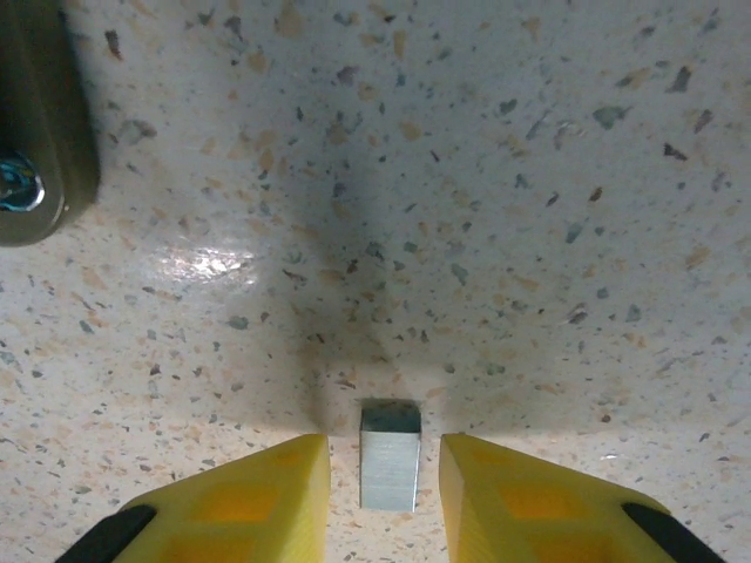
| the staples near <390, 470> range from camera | 4.0 inches |
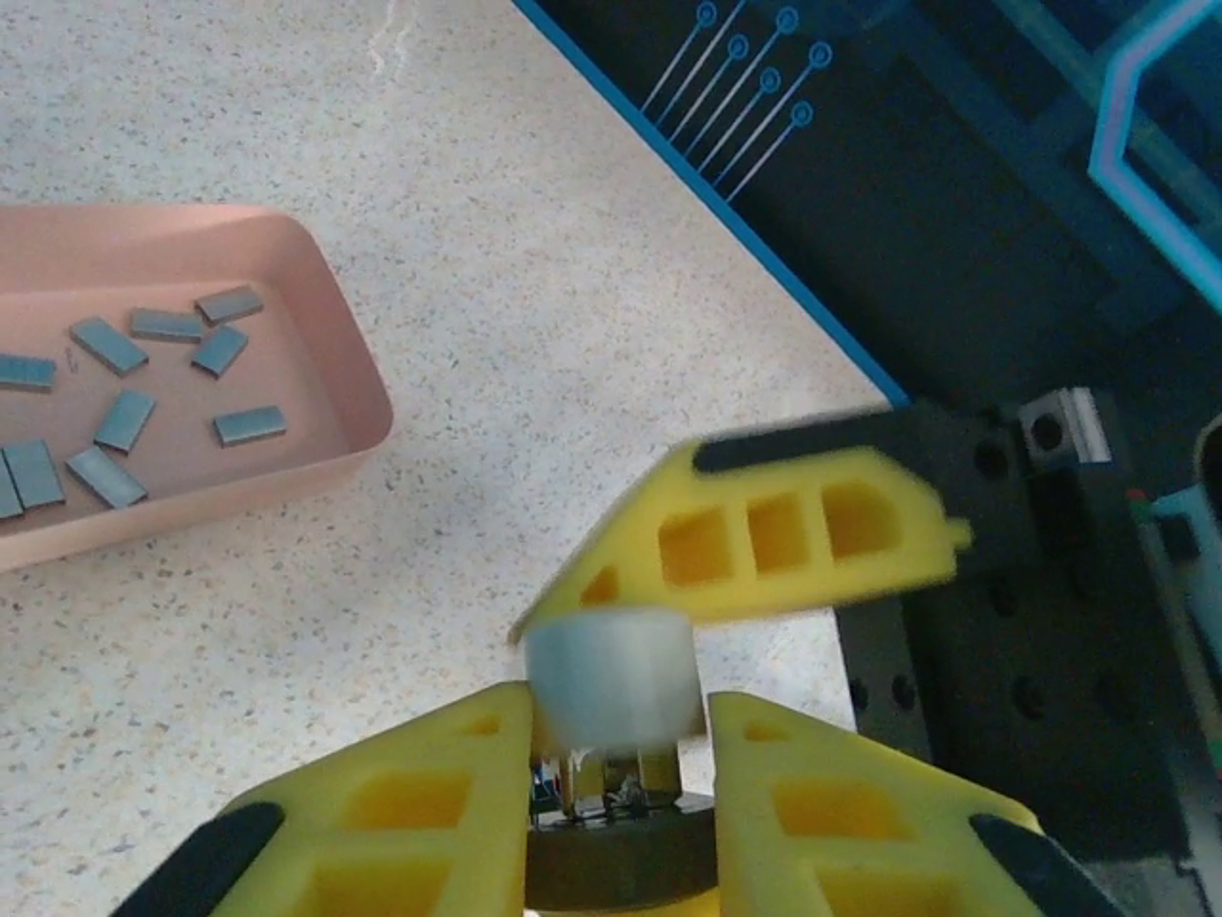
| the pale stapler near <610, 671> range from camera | 3.5 inches |
